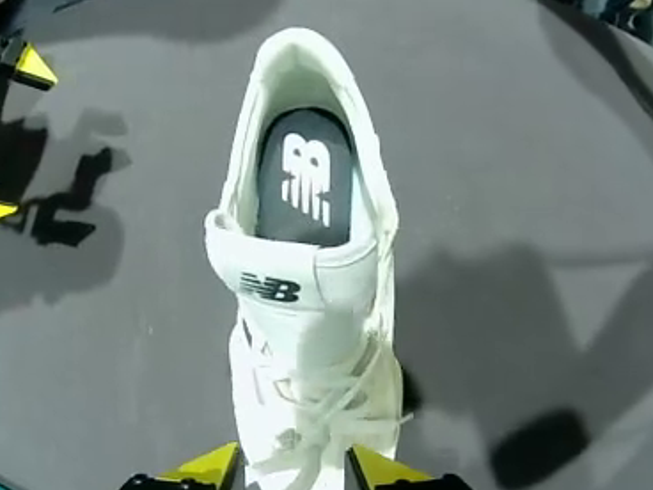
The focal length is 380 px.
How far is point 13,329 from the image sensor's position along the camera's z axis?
26.4 cm

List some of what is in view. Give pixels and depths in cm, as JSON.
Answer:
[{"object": "dark insole", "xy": [304, 190], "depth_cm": 23.5}]

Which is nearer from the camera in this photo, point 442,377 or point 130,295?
point 442,377

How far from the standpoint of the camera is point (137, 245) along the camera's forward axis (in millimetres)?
276

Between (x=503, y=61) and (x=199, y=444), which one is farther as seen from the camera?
(x=503, y=61)

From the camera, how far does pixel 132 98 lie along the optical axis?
0.310 meters

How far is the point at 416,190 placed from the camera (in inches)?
10.88

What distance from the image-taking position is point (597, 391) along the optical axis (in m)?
0.235

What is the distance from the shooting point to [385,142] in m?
0.286

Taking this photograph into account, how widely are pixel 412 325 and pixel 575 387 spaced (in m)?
0.151

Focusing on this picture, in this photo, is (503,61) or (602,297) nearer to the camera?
(602,297)

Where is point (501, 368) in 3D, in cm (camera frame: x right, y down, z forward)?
(13.0, 8.6, 24.4)

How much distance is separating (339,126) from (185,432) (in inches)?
9.56

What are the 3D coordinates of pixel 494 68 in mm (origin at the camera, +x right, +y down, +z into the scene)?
(156, -173, 303)

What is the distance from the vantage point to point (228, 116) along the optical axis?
29.8 cm

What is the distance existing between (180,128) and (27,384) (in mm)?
276

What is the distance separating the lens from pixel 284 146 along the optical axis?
23.8 centimetres

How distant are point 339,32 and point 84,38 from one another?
310mm
